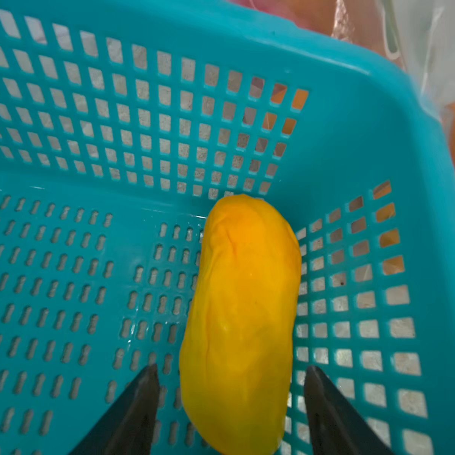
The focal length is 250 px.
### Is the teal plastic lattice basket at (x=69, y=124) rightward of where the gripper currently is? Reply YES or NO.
NO

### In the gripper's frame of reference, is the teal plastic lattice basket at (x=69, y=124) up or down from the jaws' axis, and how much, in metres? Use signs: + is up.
0.074

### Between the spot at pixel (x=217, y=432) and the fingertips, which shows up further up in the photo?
the fingertips

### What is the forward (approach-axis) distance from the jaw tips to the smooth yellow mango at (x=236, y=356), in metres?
0.009

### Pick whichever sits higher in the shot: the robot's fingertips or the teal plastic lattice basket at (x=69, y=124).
the teal plastic lattice basket at (x=69, y=124)

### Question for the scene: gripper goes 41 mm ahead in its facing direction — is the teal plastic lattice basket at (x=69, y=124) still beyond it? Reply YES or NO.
YES

